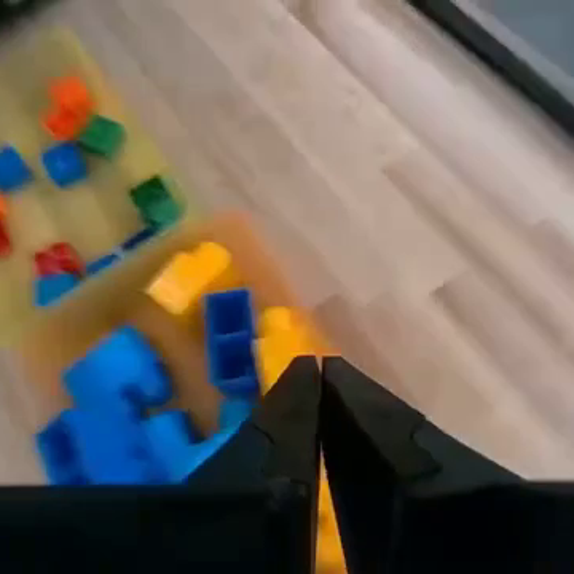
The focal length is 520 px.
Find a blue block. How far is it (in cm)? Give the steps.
Location: (64, 160)
Endpoints: (55, 145), (74, 182)
Size in the image = √((74 - 55)² + (182 - 145)²) = 42 px
Actual size ≈ 3.7 cm
Depth = focal length × actual size / size in the image = 520 × 3.7 / 42 = 45.8 cm
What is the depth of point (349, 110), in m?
0.48
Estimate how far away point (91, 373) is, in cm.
37.6
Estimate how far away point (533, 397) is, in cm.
36.9
